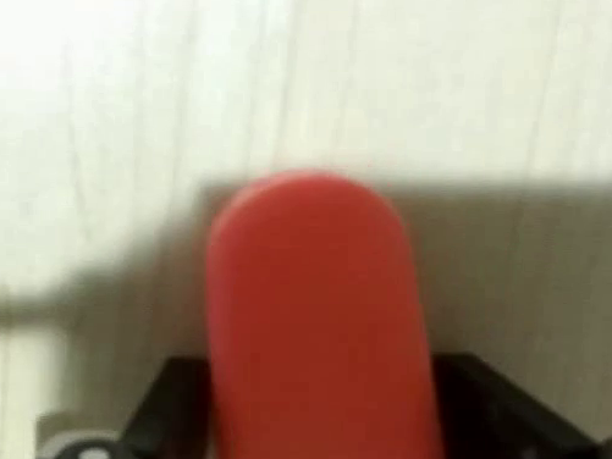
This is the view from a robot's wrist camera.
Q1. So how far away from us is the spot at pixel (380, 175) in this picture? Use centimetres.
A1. 16.3cm

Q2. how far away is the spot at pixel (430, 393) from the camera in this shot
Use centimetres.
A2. 15.7cm

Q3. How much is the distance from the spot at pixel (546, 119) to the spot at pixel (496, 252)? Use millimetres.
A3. 24mm

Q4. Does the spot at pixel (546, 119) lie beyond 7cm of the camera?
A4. yep

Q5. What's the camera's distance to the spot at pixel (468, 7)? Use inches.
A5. 6.3in

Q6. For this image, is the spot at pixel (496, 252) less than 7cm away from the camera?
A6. nope

